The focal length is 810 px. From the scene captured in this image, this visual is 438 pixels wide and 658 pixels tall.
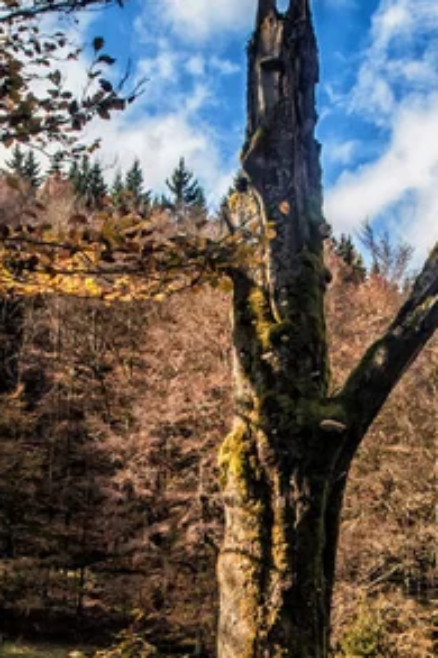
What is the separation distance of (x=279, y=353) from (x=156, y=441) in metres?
21.4

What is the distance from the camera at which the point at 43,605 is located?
27545 mm

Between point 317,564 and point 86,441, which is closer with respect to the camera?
point 317,564

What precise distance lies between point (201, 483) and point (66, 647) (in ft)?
26.8

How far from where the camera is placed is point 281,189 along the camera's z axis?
17.6 feet

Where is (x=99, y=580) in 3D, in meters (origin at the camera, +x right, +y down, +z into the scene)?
(-4.19, 8.76, 27.71)

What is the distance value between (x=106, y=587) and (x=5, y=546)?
4883 millimetres

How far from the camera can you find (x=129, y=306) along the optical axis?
31.5 meters

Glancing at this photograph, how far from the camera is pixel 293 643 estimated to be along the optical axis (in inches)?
167

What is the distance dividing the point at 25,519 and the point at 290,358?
26.5m

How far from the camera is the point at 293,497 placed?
4510 mm

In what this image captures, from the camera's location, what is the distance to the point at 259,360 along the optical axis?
488 centimetres

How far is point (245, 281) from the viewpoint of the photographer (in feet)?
16.8

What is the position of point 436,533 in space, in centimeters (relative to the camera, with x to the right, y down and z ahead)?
(539, 502, 1918)

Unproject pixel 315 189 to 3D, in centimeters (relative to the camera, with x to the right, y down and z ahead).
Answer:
(64, -89, 546)

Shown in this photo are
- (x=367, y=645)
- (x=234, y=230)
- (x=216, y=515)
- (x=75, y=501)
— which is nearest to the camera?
(x=234, y=230)

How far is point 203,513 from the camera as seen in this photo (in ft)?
77.0

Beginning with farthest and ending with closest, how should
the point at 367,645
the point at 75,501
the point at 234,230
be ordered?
1. the point at 75,501
2. the point at 367,645
3. the point at 234,230

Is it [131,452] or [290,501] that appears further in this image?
[131,452]

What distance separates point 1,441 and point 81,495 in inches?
138

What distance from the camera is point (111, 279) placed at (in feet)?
13.5

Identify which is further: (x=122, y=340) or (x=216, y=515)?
(x=122, y=340)

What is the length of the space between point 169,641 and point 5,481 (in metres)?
8.66
